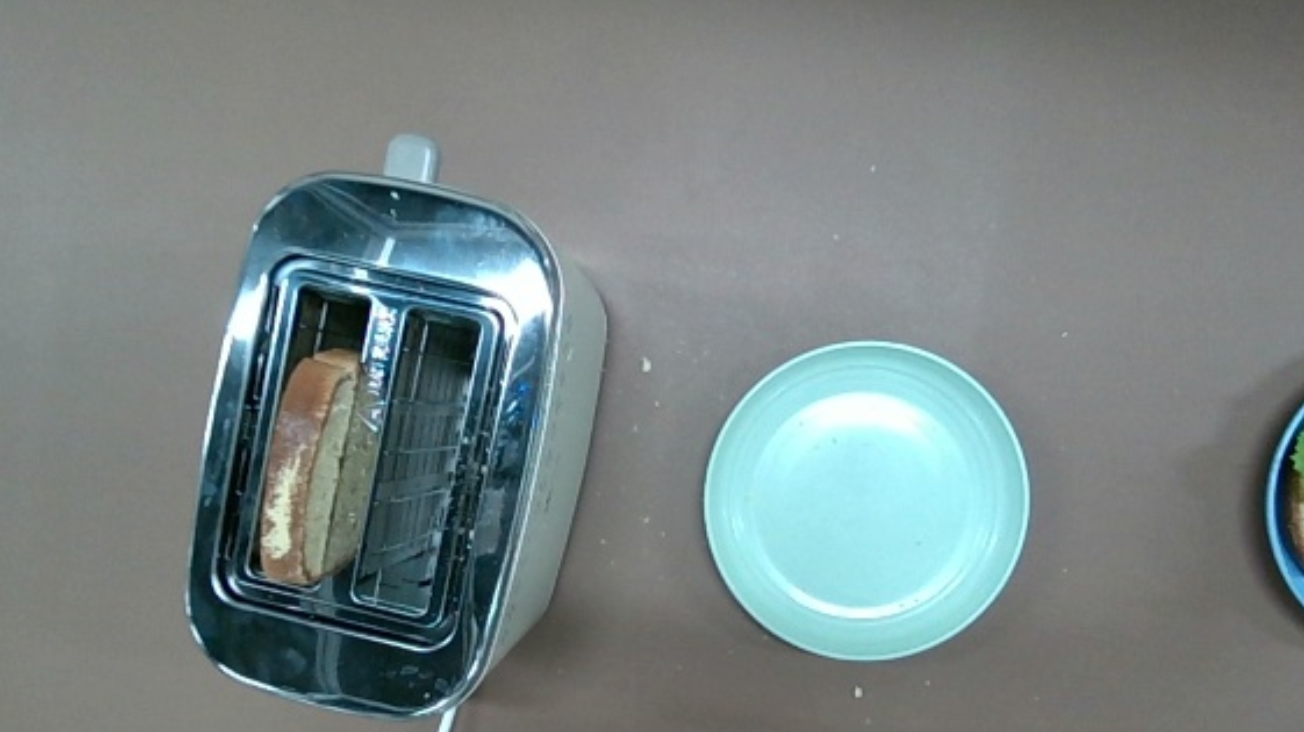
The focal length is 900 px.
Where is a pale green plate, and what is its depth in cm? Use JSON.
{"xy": [865, 496], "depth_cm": 57.4}
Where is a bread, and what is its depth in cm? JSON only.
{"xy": [321, 445], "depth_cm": 37.6}
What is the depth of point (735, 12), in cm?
56.3
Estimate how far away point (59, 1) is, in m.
0.59
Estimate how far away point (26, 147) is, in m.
0.60
